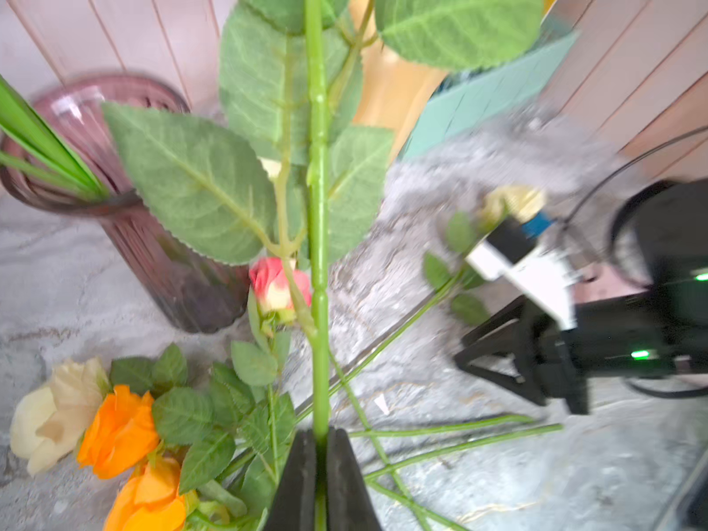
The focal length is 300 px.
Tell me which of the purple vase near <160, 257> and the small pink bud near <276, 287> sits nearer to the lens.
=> the purple vase
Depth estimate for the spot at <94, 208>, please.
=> about 5.1 inches
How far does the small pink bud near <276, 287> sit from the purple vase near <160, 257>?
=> about 4.3 inches
